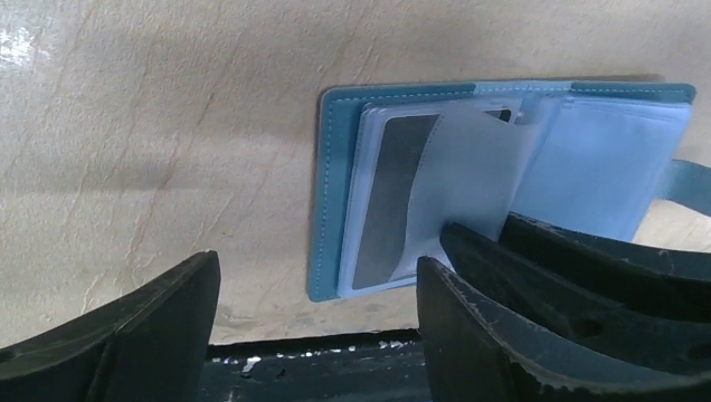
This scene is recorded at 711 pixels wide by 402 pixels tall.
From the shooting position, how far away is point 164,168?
0.160 metres

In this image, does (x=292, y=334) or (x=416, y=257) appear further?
(x=292, y=334)

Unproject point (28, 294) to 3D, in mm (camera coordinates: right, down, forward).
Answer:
(-120, 34, 172)

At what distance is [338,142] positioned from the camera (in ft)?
0.567

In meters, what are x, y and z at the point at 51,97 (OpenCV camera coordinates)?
(-0.089, -0.030, 0.135)

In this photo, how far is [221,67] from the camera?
0.480 feet

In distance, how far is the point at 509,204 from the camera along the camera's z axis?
0.207 m

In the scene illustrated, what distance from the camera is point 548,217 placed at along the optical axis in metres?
0.215

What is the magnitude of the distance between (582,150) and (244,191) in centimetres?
13.8

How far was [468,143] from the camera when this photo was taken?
0.183m

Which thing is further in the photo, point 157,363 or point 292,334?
point 292,334

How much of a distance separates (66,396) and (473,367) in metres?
0.066

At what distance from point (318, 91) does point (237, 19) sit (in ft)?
0.116

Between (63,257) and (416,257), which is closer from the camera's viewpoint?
(63,257)

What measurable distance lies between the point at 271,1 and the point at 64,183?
0.089m

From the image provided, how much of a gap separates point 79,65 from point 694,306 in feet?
0.618

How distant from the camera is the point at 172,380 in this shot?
106mm

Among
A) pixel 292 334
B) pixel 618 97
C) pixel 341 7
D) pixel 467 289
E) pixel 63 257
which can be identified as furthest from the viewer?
pixel 292 334

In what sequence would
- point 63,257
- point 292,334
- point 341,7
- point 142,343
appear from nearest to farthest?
1. point 142,343
2. point 341,7
3. point 63,257
4. point 292,334

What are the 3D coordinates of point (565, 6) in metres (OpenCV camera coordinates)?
(0.076, -0.071, 0.173)

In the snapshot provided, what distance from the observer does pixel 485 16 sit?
165 millimetres

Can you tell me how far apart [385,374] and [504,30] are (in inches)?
7.56

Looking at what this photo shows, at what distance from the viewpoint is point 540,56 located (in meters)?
0.182
